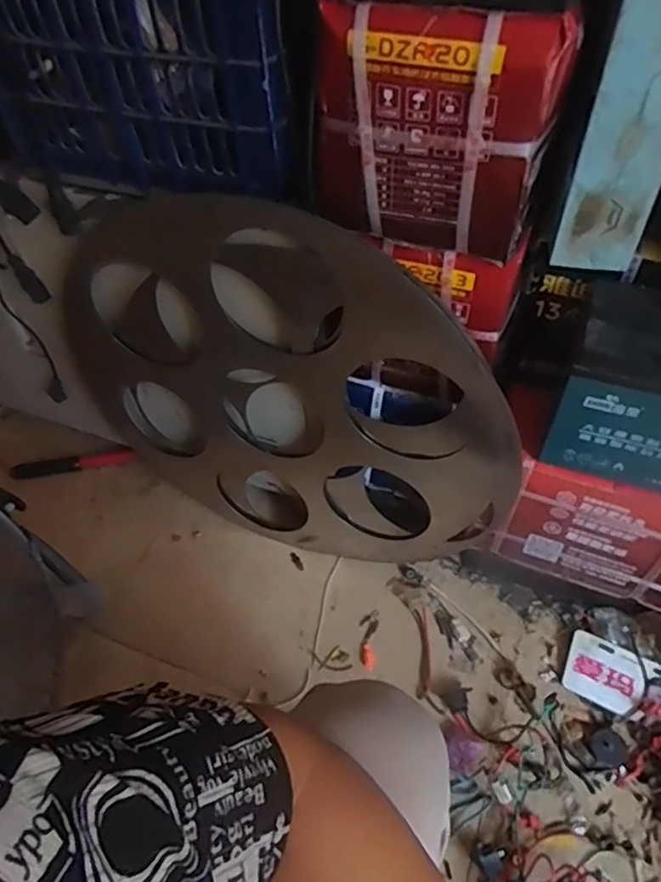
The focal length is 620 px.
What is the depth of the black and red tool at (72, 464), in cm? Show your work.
Edges: (9, 473), (135, 454)
Actual span parallel to the image plane ≈ 23.3 cm
Span in pixels = √((135 − 9)² + (473 − 454)²) = 127 px
Distance = focal length × actual span / span in pixels = 620 × 23.3 / 127 = 113.7 cm
